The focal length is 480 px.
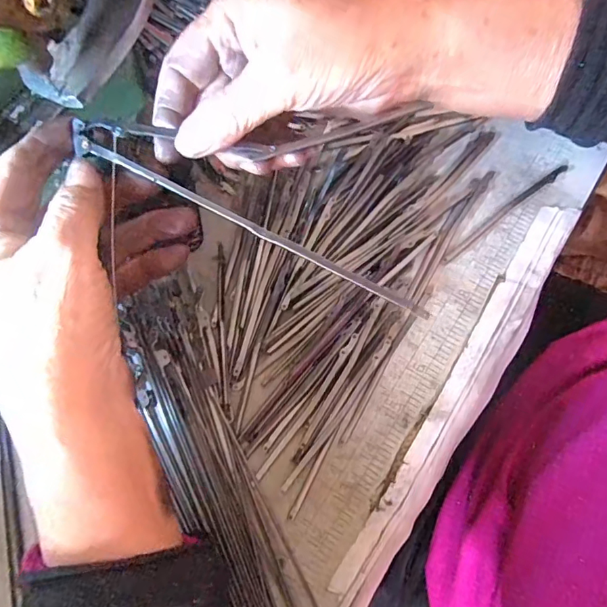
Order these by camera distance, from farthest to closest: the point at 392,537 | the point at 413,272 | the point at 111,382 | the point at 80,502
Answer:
the point at 413,272
the point at 392,537
the point at 111,382
the point at 80,502

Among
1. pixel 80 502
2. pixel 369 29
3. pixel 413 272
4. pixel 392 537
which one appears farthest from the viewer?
pixel 413 272

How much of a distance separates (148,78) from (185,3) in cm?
5.8

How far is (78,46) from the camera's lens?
0.213m

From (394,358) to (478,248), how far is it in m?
0.082

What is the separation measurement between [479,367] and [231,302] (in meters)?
0.141

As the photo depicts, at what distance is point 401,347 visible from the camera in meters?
0.259

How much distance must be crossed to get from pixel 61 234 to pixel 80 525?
105 mm

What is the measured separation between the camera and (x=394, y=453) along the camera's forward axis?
24.1 cm

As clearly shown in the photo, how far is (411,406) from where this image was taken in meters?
0.248

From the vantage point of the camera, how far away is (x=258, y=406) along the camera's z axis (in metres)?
0.253

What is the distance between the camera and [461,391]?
246 mm

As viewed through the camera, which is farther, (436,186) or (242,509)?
(436,186)

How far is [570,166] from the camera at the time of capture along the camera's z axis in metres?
0.287

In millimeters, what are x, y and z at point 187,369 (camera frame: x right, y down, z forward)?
(-62, 37, 258)

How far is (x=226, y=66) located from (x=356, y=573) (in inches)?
9.80

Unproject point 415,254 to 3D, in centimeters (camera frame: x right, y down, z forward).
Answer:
(6.5, -2.7, 27.1)

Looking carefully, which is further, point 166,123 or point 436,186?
point 436,186

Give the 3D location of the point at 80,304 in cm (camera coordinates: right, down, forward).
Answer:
(-7.9, 0.1, 17.5)

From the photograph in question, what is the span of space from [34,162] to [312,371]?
0.518 feet

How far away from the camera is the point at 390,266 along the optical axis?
26.8 centimetres

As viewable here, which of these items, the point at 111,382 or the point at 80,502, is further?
the point at 111,382

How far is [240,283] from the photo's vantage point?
27.2 centimetres
